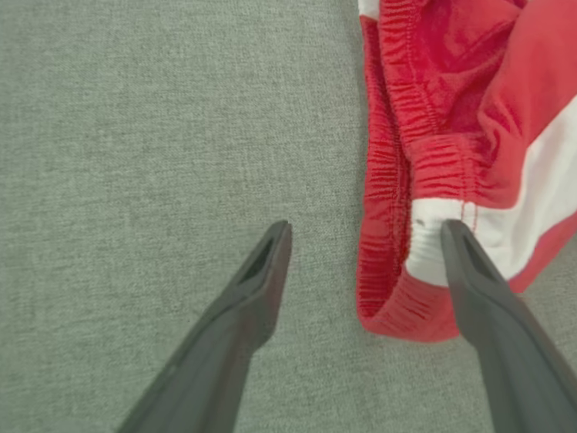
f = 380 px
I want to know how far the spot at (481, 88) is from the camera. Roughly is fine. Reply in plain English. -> From the lens, the spot at (481, 88) is about 6 inches away.
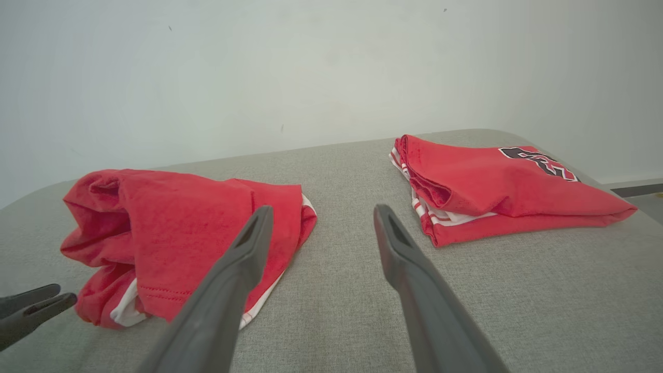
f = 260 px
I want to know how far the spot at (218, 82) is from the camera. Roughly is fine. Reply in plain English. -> From the lens, the spot at (218, 82) is about 23 inches away.
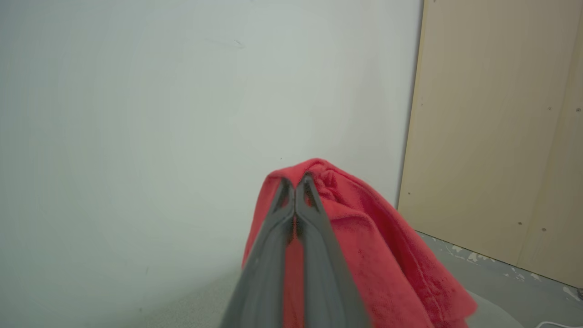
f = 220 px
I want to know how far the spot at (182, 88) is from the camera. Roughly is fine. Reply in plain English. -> From the lens, the spot at (182, 88) is about 19 inches away.
